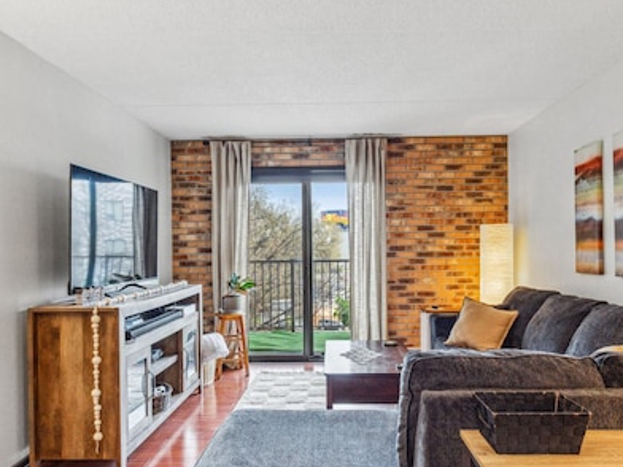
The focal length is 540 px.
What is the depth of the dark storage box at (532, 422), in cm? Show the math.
Edges: (477, 417), (591, 417)
Physical size ≈ 26.8 cm
Size in pixels = 591 − 477 = 114 px
Distance from the camera = focal length × physical size ÷ size in pixels = 540 × 26.8 ÷ 114 = 126.9 cm
